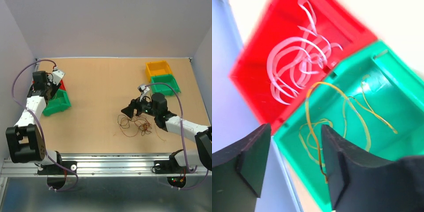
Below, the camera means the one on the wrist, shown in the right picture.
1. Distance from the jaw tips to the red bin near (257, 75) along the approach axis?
Approx. 136 mm
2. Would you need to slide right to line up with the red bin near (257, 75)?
Nope
